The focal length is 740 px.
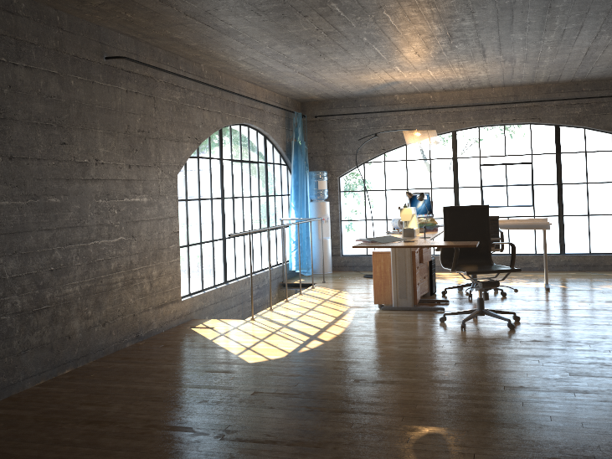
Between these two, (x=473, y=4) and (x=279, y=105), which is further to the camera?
(x=279, y=105)

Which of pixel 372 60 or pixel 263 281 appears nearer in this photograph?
pixel 372 60

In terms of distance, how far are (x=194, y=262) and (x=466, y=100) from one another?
22.0 meters

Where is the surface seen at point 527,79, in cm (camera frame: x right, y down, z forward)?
(283, -192, 946)

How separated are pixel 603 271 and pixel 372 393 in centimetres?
652

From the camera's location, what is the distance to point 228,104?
8.09 meters

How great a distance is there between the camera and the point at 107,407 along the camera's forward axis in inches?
166

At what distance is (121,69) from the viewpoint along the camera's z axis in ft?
19.2

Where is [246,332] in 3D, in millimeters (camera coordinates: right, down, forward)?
(-509, 877, 6350)

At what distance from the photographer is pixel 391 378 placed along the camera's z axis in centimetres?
473

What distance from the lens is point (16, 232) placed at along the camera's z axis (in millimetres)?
4566

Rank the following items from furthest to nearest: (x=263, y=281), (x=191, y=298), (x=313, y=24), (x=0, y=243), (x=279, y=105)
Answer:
(x=279, y=105), (x=263, y=281), (x=191, y=298), (x=313, y=24), (x=0, y=243)

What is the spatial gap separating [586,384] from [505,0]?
270 cm

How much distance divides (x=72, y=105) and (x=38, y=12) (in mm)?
695

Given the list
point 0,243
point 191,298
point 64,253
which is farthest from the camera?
point 191,298

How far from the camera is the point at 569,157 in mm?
21212

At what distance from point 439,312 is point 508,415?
10.4ft

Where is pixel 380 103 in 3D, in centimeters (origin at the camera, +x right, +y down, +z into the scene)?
(107, -182, 1062)

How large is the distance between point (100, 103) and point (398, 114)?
5842 millimetres

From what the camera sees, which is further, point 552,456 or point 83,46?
point 83,46

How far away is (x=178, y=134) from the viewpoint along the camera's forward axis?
6.86 metres

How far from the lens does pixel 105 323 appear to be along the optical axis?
18.3 ft

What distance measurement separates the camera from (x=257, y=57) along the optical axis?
713 cm
